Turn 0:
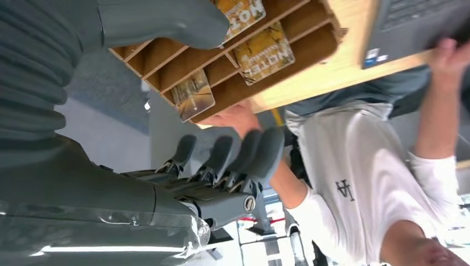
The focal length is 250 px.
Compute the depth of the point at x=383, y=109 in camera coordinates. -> About 797 mm.
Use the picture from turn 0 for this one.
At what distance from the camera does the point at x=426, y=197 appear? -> I'd say 643 mm.
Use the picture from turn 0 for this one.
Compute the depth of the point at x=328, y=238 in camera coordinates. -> The camera is 672 mm from the point at x=328, y=238.
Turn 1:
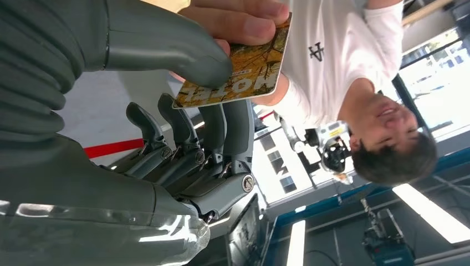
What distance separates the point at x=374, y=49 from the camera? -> 683 mm from the camera.
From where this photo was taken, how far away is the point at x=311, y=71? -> Roughly 714 mm from the viewpoint.
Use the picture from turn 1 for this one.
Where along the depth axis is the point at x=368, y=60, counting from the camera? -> Somewhere near 684 mm.
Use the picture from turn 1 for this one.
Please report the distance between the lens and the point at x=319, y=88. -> That's 722 mm.
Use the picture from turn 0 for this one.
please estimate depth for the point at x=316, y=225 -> It's 673 mm away.
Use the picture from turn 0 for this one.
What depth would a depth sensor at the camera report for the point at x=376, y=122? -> It's 758 mm away.
